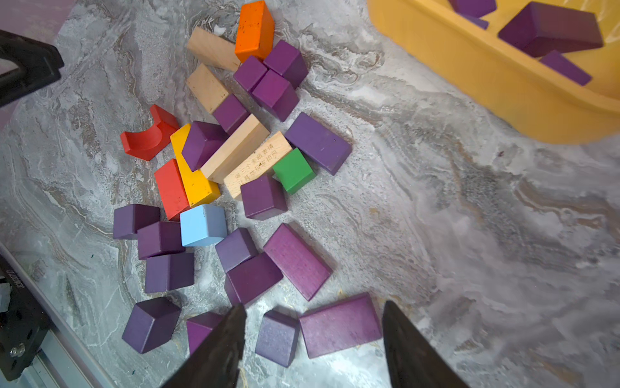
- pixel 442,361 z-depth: 66 mm
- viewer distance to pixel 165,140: 269 mm
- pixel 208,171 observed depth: 219 mm
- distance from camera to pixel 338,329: 168 mm
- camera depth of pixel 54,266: 288 mm
